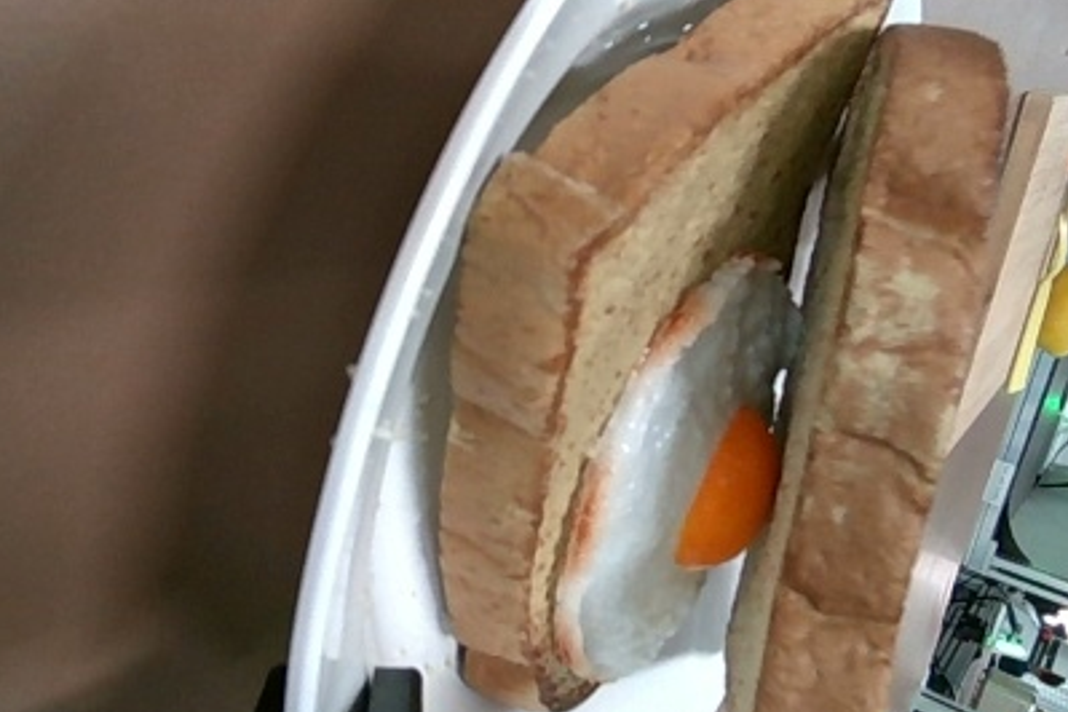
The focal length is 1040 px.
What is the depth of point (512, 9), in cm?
16.5
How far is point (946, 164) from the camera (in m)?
0.15
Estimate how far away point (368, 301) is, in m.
0.16
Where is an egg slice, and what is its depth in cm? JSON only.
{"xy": [678, 485], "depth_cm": 17.3}
